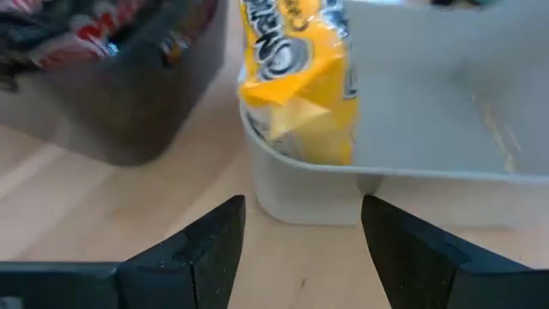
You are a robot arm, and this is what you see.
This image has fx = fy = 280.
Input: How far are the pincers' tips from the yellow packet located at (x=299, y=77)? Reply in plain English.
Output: The straight-line distance between the gripper tips and the yellow packet located at (x=299, y=77) is 4.9 cm.
